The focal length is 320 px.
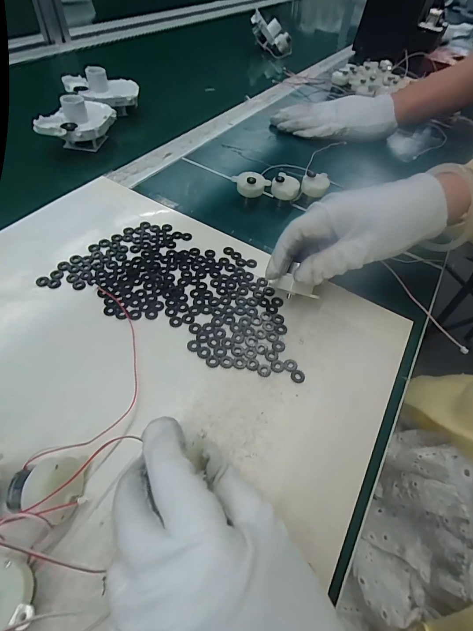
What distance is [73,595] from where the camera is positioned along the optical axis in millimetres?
163

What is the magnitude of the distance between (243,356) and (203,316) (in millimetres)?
51

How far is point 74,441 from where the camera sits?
0.670 feet

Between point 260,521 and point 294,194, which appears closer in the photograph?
point 260,521

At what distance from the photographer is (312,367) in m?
0.252

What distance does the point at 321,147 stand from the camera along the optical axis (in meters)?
0.490

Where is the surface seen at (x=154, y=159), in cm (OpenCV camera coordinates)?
(-10.6, -20.3, 41.7)

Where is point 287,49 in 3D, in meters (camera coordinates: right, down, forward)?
(0.121, -0.627, 0.753)

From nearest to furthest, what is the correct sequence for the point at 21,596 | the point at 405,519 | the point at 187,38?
the point at 21,596
the point at 405,519
the point at 187,38

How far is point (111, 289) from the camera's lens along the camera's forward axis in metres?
0.283

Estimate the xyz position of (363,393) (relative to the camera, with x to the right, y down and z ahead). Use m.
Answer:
(0.096, 0.059, 0.242)

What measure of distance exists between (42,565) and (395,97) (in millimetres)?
661

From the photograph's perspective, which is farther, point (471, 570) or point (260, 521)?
point (471, 570)

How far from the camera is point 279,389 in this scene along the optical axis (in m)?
0.241

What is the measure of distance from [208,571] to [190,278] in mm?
224

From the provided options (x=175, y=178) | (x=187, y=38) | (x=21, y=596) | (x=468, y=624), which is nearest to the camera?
(x=21, y=596)

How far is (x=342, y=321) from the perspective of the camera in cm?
28.7

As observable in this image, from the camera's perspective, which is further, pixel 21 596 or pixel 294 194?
pixel 294 194

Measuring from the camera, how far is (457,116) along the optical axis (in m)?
0.548

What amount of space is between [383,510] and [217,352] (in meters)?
0.226

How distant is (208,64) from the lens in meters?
0.827

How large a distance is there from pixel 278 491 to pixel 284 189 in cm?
30.5

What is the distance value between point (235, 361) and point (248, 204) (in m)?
0.211
